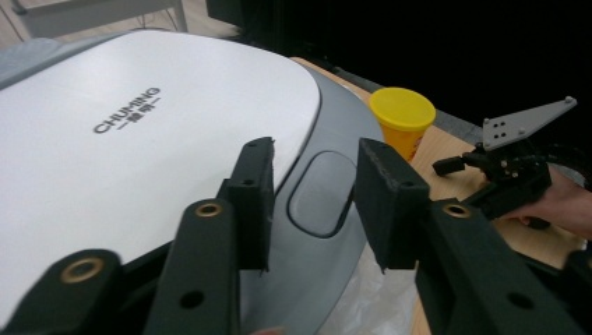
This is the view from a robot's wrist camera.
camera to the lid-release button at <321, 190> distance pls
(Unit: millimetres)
about 118 millimetres
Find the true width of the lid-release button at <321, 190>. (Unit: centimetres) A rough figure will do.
about 2 centimetres
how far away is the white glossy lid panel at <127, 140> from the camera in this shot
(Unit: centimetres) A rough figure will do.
about 13 centimetres
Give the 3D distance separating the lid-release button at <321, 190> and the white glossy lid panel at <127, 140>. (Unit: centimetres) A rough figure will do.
about 8 centimetres
